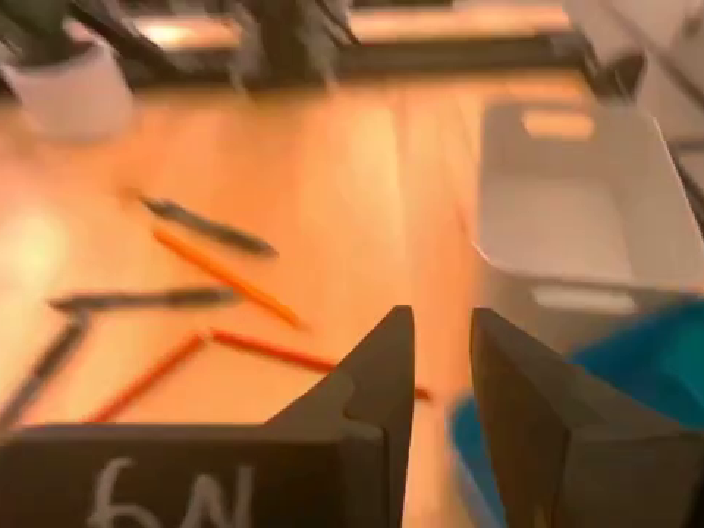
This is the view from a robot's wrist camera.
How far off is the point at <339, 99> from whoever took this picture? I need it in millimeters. 553
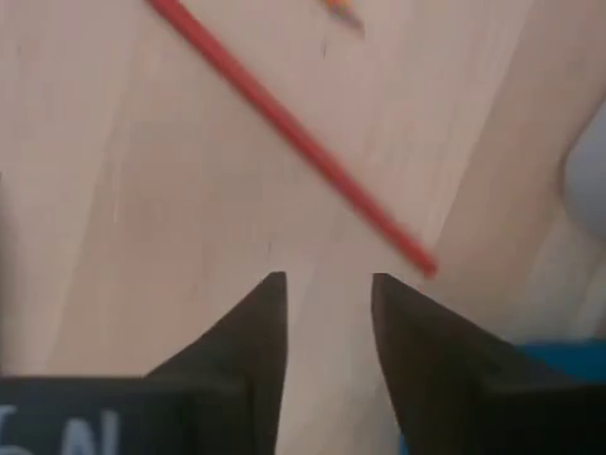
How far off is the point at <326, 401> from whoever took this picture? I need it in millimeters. 191
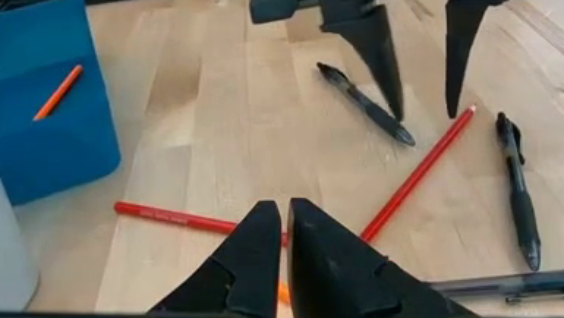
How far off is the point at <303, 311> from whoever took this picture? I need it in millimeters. 88
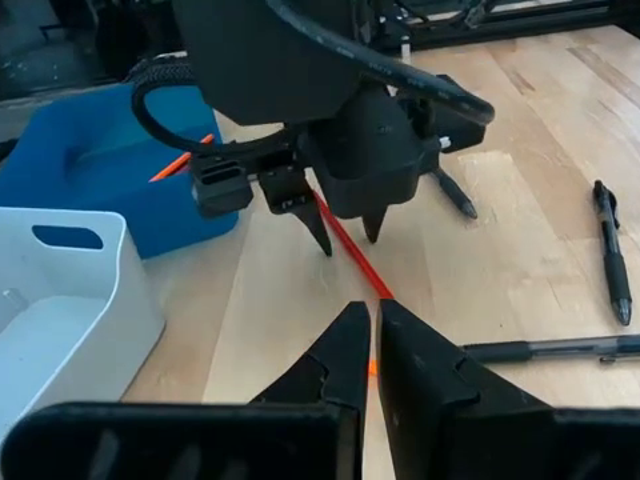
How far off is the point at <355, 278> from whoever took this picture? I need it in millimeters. 304
